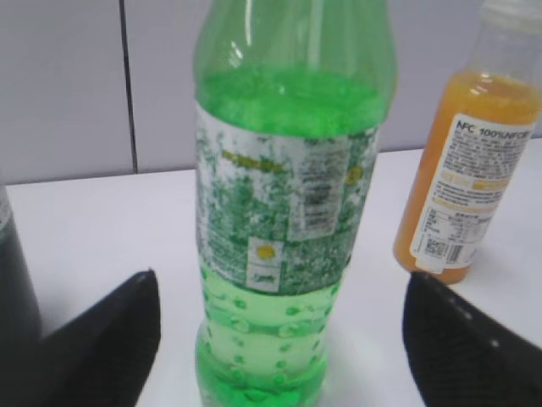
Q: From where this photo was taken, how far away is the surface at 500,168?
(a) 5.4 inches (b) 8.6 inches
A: b
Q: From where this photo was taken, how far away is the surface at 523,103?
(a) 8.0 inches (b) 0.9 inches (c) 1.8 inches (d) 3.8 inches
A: a
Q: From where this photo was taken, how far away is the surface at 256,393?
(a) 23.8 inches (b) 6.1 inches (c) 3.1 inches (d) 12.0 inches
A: b
